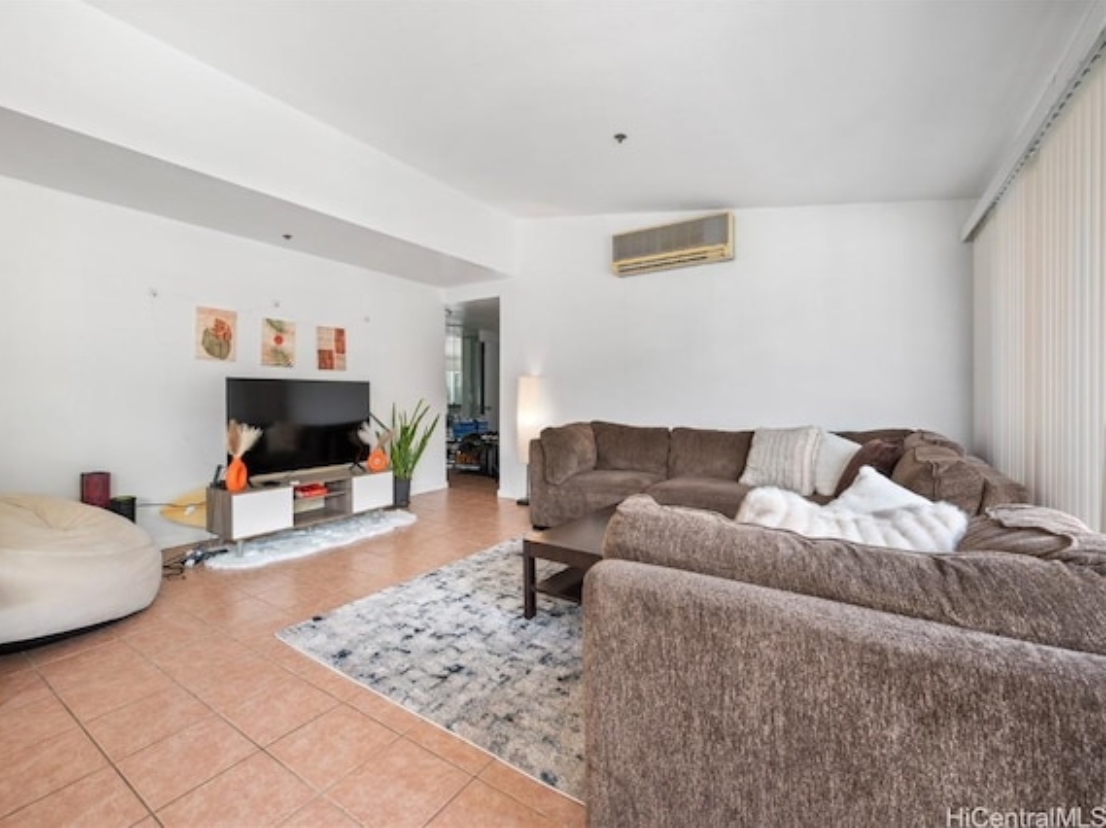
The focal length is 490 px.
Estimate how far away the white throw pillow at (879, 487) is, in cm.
188.6
